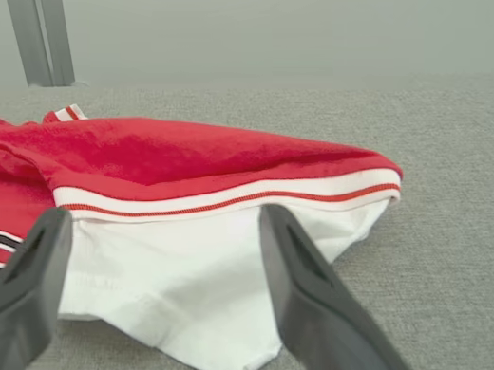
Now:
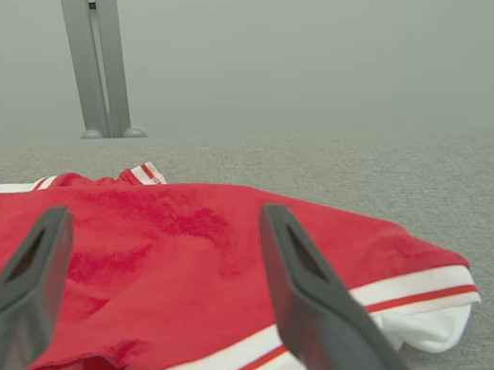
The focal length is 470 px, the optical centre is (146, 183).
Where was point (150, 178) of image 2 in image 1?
[73, 118]
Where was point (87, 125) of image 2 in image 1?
[30, 81]
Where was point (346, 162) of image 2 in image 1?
[281, 105]
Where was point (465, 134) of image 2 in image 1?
[401, 77]
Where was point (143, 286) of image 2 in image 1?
hidden
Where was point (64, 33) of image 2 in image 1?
out of view
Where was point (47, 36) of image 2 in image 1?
out of view
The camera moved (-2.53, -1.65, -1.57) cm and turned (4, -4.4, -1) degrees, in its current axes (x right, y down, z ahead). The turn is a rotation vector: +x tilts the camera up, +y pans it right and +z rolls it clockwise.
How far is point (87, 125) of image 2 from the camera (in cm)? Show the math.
In image 1: (30, 81)
Lens distortion: small
Corrected for the turn = (30, 81) rotated by (-4, 4.4, 1) degrees = (70, 115)
Shift in x = 70 - 87 = -17 px
Pixels from centre = 70 - 146 = -76 px
Depth = (focal length · move right - pixels from centre · move ahead) / shift = (470 · (-2.53) - (-76) · (-1.57)) / (-17) = (-1189.1 - 119.32) / (-17) = -1308.42 / (-17) = 77.0 cm
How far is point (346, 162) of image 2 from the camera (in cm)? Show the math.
In image 1: (281, 105)
Lens distortion: small
Corrected for the turn = (281, 105) rotated by (-4, 4.4, 1) degrees = (321, 140)
Shift in x = 321 - 346 = -25 px
Pixels from centre = 321 - 146 = 175 px
Depth = (focal length · move right - pixels from centre · move ahead) / shift = (470 · (-2.53) - 175 · (-1.57)) / (-25) = (-1189.1 - (-274.75)) / (-25) = -914.35 / (-25) = 36.6 cm
